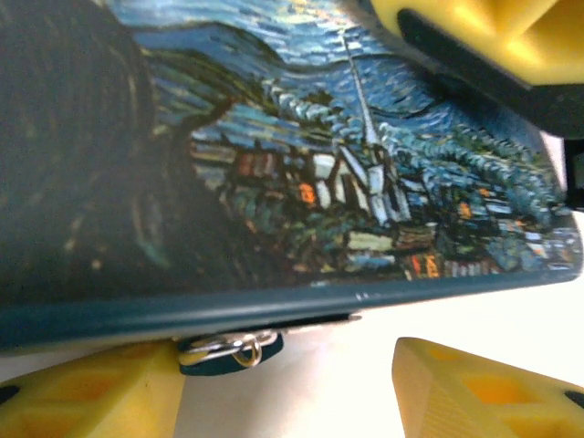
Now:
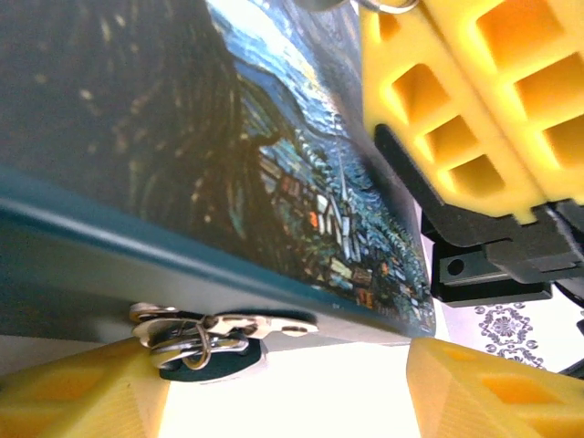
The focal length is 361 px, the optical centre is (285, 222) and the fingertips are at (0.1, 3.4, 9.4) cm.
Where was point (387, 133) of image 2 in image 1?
[414, 19]
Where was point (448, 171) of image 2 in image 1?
[522, 35]
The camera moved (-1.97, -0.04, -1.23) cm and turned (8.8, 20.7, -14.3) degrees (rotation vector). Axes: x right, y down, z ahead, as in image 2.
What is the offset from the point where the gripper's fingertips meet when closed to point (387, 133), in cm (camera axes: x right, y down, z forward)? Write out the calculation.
In image 1: (414, 19)
Lens distortion: small
Without the rotation = (414, 19) rotated by (-8.8, -20.7, 14.3) degrees = (309, 116)
Parallax in x = 309 − 387 = -78 px
Pixels from centre = 309 − 285 = 24 px
Depth = (focal length × move right − pixels from centre × move ahead) ÷ parallax = (361 × (-1.97) − 24 × (-1.23)) ÷ (-78) = (-711.17 − (-29.52)) ÷ (-78) = -681.65 ÷ (-78) = 8.7 cm
Right of the camera = (x − centre x) × depth ÷ focal length = (387 − 285) × 8.7 ÷ 361 = 2.5 cm
Down from the camera = (y − centre y) × depth ÷ focal length = (133 − 222) × 8.7 ÷ 361 = -2.1 cm
From the fingertips = (right, down, depth) − fingertips = (2.5, -2.1, 8.7) − (0.1, 3.4, 9.4) = (2.4, -5.5, -0.7) cm
Between the fingers? no
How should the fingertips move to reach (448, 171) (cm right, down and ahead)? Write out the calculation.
In image 1: (522, 35)
Lens distortion: small
Without the rotation = (522, 35) rotated by (-8.8, -20.7, 14.3) degrees = (383, 159)
Parallax in x = 383 − 448 = -65 px
Pixels from centre = 383 − 285 = 98 px
Depth = (focal length × move right − pixels from centre × move ahead) ÷ parallax = (361 × (-1.97) − 98 × (-1.23)) ÷ (-65) = (-711.17 − (-120.54)) ÷ (-65) = -590.63 ÷ (-65) = 9.1 cm
Right of the camera = (x − centre x) × depth ÷ focal length = (448 − 285) × 9.1 ÷ 361 = 4.1 cm
Down from the camera = (y − centre y) × depth ÷ focal length = (171 − 222) × 9.1 ÷ 361 = -1.3 cm
From the fingertips = (right, down, depth) − fingertips = (4.1, -1.3, 9.1) − (0.1, 3.4, 9.4) = (4.0, -4.7, -0.3) cm
Between the fingers? no
